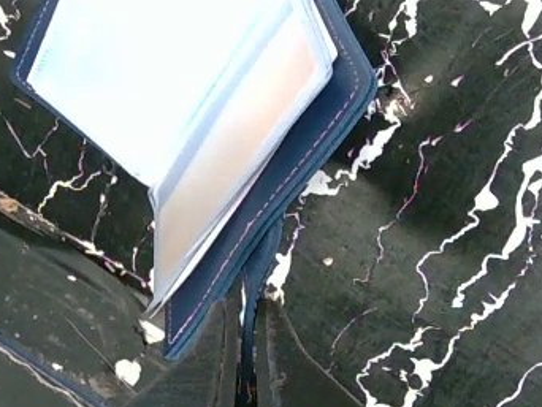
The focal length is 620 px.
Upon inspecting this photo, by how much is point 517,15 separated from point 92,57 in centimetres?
14.4

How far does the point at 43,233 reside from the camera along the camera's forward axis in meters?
0.281

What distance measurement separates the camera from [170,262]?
0.611ft

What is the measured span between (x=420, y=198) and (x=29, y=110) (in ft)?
0.531

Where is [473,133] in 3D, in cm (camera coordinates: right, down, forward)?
(6.3, -2.2, 19.7)

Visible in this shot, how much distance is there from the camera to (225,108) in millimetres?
209

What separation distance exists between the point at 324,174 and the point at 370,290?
0.046 m

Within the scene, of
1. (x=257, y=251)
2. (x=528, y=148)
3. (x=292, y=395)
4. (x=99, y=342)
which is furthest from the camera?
(x=99, y=342)

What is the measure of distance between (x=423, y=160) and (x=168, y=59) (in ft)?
0.307

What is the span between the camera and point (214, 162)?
0.192 meters

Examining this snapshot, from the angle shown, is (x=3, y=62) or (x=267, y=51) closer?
(x=267, y=51)

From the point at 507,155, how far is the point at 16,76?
0.190 metres

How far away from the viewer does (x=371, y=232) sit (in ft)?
0.724

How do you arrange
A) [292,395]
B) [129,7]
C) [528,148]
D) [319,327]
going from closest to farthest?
[292,395]
[528,148]
[129,7]
[319,327]

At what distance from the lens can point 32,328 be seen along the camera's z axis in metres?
0.305

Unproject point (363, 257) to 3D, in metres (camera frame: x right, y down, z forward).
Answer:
(0.033, 0.020, 0.225)

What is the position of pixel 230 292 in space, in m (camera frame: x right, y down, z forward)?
(-0.010, 0.022, 0.152)

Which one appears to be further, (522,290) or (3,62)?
(3,62)

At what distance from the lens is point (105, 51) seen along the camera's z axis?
22.5 centimetres

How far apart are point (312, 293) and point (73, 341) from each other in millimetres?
132

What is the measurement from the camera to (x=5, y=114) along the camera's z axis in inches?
10.33

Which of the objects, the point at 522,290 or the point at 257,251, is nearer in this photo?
the point at 257,251

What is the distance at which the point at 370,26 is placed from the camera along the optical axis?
19.8 centimetres
